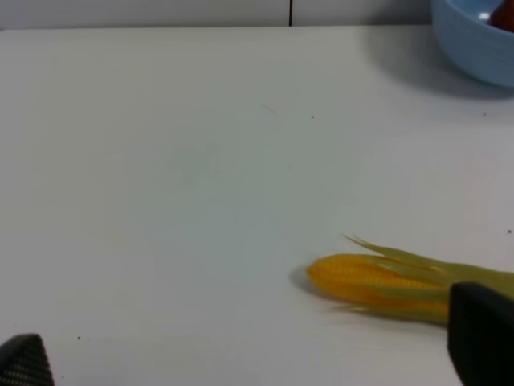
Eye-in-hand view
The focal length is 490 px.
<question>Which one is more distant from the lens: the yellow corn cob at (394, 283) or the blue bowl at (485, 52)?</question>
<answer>The blue bowl</answer>
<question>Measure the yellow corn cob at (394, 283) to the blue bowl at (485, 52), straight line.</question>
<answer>0.305 m</answer>
